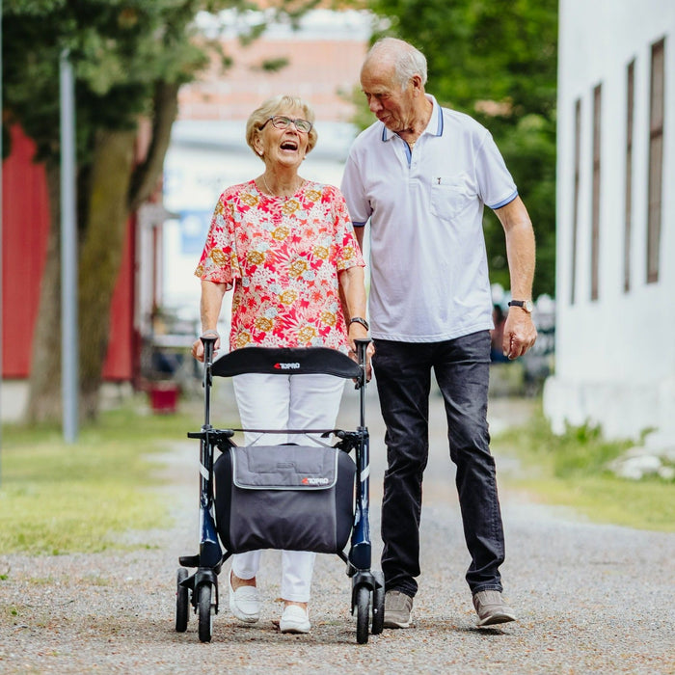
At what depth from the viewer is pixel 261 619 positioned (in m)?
9.32

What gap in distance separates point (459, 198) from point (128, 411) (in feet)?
89.0

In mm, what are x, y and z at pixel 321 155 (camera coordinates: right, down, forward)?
(-485, -5546, 75231)

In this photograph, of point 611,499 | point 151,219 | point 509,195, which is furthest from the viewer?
point 151,219

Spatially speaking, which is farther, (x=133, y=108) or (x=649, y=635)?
(x=133, y=108)

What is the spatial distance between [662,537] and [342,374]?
6.04 m

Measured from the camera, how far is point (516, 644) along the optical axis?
8.52 meters

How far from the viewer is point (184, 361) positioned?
4171cm

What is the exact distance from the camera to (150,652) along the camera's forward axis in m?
8.05

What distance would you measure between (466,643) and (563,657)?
18.9 inches

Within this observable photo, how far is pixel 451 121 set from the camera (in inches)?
362

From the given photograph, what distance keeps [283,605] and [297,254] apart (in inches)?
63.8

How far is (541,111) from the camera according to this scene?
5665 centimetres

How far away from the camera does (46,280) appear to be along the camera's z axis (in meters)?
28.4

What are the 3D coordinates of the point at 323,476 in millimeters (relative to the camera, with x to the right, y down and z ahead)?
(-47, 473, 8368)

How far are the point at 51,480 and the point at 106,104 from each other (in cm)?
752

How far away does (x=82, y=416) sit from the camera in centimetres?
2942

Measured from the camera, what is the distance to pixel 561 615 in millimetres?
9615

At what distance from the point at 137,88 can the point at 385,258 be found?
15.7 m

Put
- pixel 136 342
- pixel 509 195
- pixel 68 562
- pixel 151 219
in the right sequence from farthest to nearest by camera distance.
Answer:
pixel 136 342 > pixel 151 219 > pixel 68 562 > pixel 509 195

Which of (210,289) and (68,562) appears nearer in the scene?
(210,289)

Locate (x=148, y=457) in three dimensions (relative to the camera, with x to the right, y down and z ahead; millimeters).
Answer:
(-1761, 1116, 22916)
